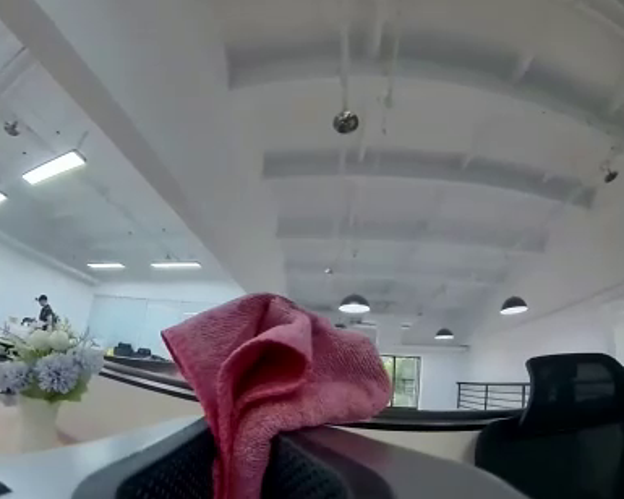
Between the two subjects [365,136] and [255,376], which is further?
[365,136]

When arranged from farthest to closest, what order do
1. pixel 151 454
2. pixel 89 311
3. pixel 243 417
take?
pixel 89 311 > pixel 243 417 > pixel 151 454

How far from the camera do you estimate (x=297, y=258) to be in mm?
5132

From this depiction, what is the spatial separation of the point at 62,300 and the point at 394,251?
7.51 m

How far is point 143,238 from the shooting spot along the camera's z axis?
14.923ft

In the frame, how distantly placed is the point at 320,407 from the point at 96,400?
2.555 feet

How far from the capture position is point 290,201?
3.88 m

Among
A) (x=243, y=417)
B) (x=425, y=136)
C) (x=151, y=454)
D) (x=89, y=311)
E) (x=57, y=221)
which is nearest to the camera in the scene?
(x=151, y=454)

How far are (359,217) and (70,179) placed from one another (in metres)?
4.78

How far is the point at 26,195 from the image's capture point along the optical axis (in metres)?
2.69

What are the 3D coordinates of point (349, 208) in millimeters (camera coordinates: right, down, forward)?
(588, -648, 4016)

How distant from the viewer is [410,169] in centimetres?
332.6

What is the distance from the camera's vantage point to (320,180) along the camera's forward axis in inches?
138.46

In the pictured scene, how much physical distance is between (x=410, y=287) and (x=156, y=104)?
19.706 feet

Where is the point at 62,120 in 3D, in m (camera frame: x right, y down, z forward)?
(-2.862, -1.817, 1.951)

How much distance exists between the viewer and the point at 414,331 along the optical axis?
21.642 ft

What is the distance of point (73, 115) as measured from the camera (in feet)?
6.43

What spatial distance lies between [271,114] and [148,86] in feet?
5.71

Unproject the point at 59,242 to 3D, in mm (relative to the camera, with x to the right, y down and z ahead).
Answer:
(-5942, -493, 3995)

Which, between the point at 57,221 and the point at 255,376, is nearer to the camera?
the point at 255,376

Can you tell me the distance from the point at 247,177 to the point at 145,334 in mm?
4304

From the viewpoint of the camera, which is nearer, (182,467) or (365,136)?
(182,467)

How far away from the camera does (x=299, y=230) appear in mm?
4516
